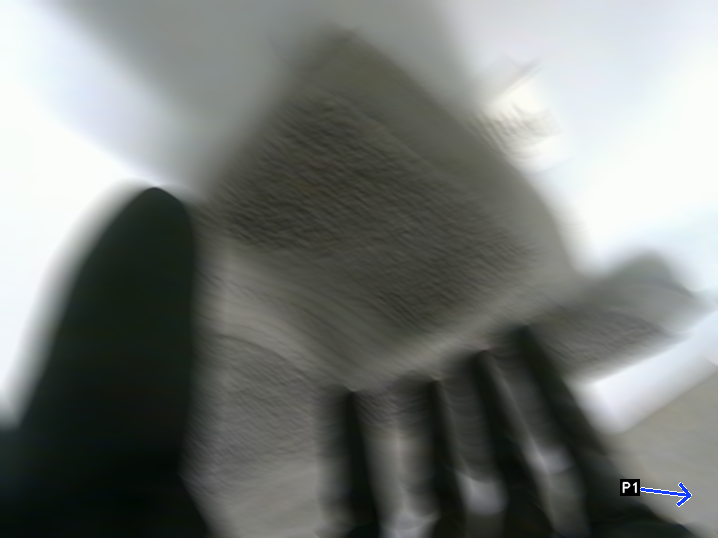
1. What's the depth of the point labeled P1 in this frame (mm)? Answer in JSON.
{"value_mm": 575}
